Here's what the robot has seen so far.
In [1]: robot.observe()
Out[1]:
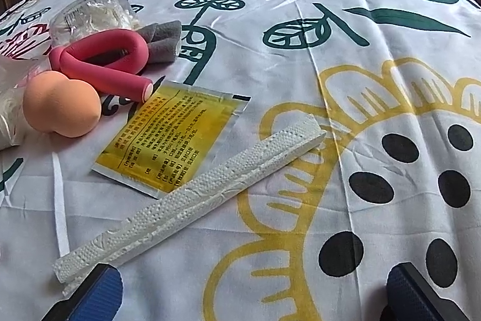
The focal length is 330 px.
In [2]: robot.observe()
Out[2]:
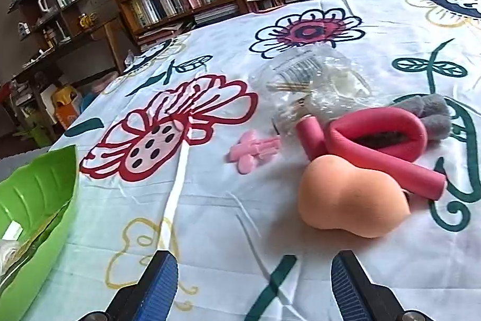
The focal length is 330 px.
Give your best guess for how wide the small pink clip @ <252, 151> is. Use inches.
1.3
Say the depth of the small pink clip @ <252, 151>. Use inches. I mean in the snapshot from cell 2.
9.4
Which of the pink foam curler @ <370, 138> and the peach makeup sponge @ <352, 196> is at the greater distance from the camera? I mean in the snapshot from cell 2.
pink foam curler
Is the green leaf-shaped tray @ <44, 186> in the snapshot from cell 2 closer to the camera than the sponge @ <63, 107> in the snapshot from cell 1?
No
